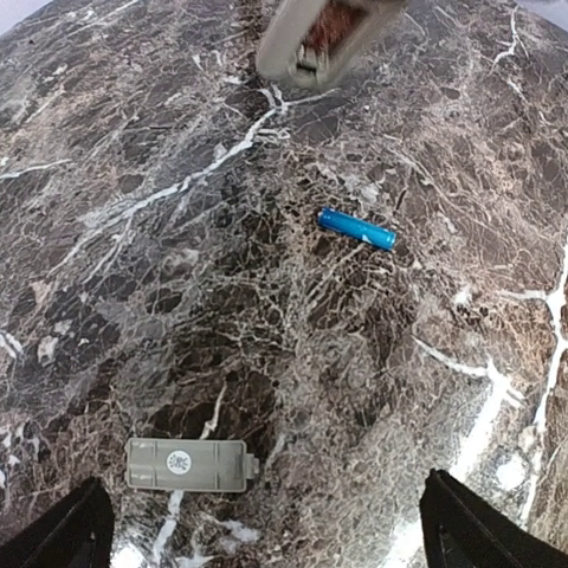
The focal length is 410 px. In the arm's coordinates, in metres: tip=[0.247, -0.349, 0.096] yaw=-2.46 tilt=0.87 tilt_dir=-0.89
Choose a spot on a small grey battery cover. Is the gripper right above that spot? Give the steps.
Small grey battery cover: at (212, 466)
Going straight down, the gripper lands at: (268, 486)
Error right in the picture ≈ -0.025 m
Error up in the picture ≈ 0.009 m
Picture right, in the arm's axes = (cos(yaw), sin(yaw)) = (cos(-2.46), sin(-2.46)) = (-0.777, -0.630)
Picture up, in the arm's axes = (-sin(yaw), cos(yaw)) = (0.630, -0.777)
Move = error right × picture right + error up × picture up = -0.025 × (-0.777, -0.630) + 0.009 × (0.630, -0.777) = (0.025, 0.009) m
Goal = tip + move = (0.247, -0.349) + (0.025, 0.009) = (0.272, -0.340) m
Distance to move = √(0.025² + 0.009²) = 0.027 m
Lined up (within 0.02 m)? 0.027 ≥ 0.02, so no
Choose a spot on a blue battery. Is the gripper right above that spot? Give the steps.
Blue battery: at (333, 219)
Going straight down, the gripper lands at: (268, 486)
Error right in the picture ≈ 0.038 m
Error up in the picture ≈ 0.134 m
Picture right, in the arm's axes = (cos(yaw), sin(yaw)) = (cos(-2.46), sin(-2.46)) = (-0.777, -0.630)
Picture up, in the arm's axes = (-sin(yaw), cos(yaw)) = (0.630, -0.777)
Move = error right × picture right + error up × picture up = 0.038 × (-0.777, -0.630) + 0.134 × (0.630, -0.777) = (0.055, -0.128) m
Goal = tip + move = (0.247, -0.349) + (0.055, -0.128) = (0.302, -0.477) m
Distance to move = √(0.055² + (-0.128)²) = 0.139 m
Lined up (within 0.02 m)? 0.139 ≥ 0.02, so no
